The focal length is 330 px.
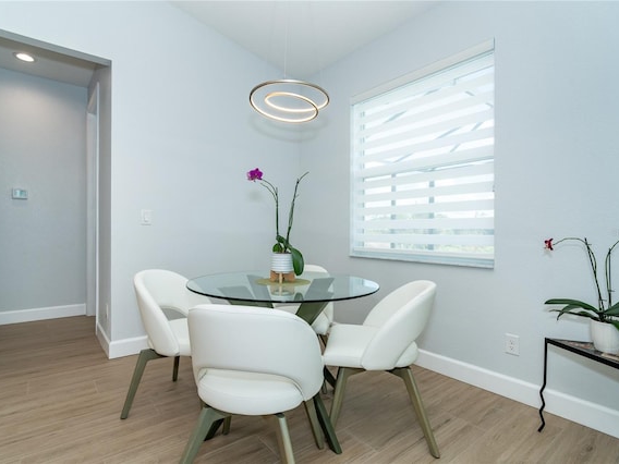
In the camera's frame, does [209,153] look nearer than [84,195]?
Yes

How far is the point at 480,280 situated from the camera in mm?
2323

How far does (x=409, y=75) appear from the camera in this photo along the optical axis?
273 cm

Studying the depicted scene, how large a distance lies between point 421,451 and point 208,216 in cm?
251

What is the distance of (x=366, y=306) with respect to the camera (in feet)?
10.3

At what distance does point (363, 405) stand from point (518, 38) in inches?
97.2

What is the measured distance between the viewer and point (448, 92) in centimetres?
250

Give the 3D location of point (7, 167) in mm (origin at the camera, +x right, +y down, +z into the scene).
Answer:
(-3267, -701, 3531)

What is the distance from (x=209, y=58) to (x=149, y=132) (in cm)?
98

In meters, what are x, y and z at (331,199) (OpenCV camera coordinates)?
(0.23, -0.33, 3.47)

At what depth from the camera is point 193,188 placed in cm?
311

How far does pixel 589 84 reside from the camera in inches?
73.1

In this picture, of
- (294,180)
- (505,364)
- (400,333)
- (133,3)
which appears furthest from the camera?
(294,180)

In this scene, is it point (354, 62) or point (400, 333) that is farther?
point (354, 62)

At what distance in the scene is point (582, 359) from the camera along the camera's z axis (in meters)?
1.88

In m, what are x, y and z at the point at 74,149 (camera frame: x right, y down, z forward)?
(-2.82, -0.99, 3.94)

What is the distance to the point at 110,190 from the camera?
267 centimetres

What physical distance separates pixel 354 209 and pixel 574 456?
2254mm

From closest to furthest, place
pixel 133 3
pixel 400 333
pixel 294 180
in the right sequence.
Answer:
pixel 400 333, pixel 133 3, pixel 294 180

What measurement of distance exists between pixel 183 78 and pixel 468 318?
10.2ft

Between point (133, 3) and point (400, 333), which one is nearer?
point (400, 333)

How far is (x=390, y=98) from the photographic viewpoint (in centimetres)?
294

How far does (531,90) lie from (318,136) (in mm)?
2006
